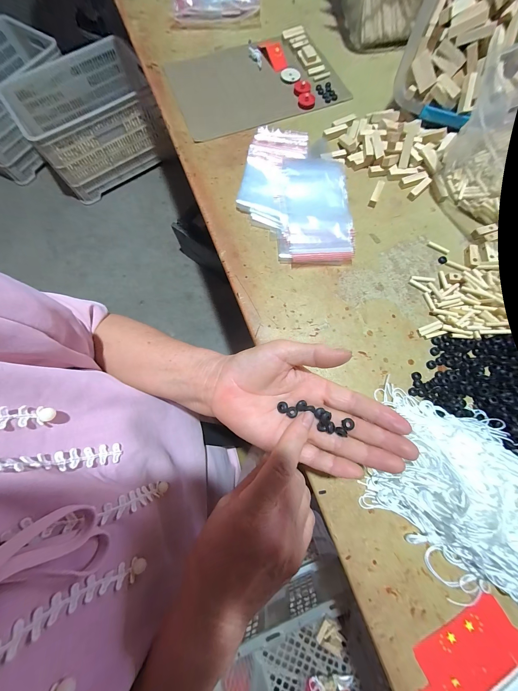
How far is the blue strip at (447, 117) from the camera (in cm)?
37.3
